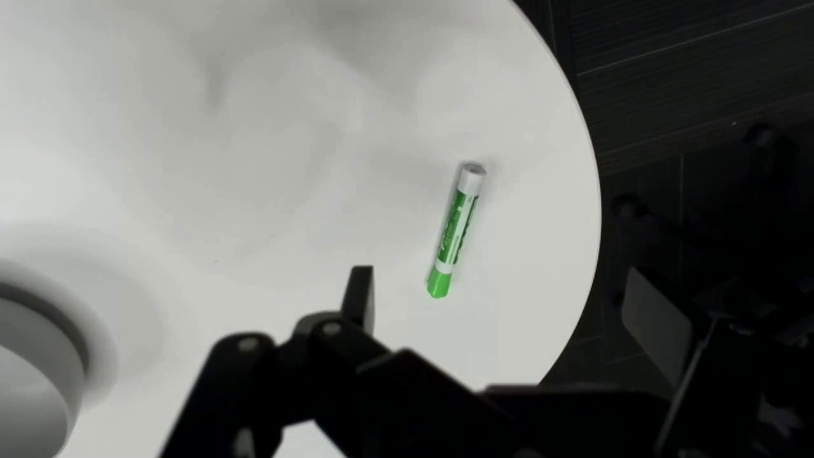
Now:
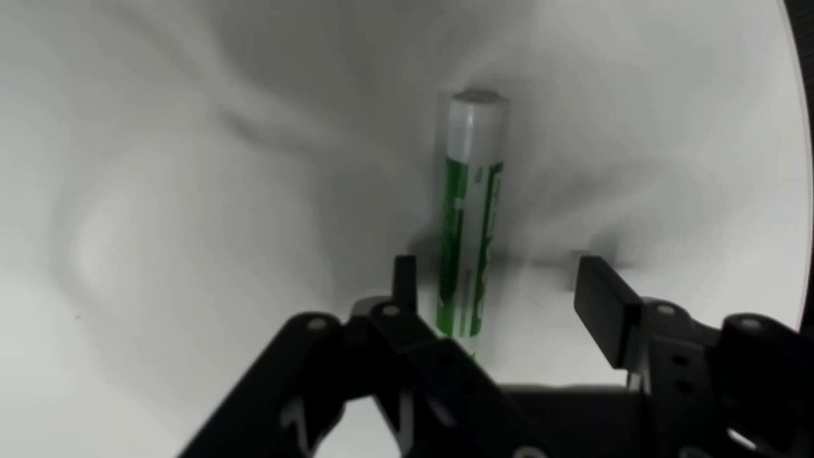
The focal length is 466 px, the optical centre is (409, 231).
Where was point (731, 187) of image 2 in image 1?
[559, 215]
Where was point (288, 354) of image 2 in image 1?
on the gripper
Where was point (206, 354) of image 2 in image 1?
[322, 259]
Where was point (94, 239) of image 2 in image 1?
[290, 201]
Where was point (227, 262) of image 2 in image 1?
[345, 219]
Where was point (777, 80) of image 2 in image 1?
[579, 177]
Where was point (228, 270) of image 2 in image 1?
[345, 222]
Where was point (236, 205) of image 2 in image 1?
[357, 195]
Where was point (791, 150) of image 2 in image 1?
[583, 203]
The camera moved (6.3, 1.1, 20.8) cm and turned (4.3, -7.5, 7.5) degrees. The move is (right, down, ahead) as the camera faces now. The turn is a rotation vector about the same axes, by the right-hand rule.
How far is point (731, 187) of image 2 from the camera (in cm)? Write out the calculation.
Match in image 1: (559, 215)
Lens distortion: small
Corrected for the turn = (559, 215) rotated by (-4.3, 7.5, -7.5) degrees = (628, 225)
Parallax in x = 628 − 731 = -103 px
Pixels from centre = 628 − 409 = 219 px
Depth = (focal length × move right − pixels from centre × move ahead) / parallax = (466 × 6.3 − 219 × 20.8) / (-103) = (2935.8 − 4555.2) / (-103) = -1619.4 / (-103) = 15.7 cm
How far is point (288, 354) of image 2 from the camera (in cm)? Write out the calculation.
Match in image 1: it moves with the camera, so can't triangulate
Depth ≈ 10.4 cm
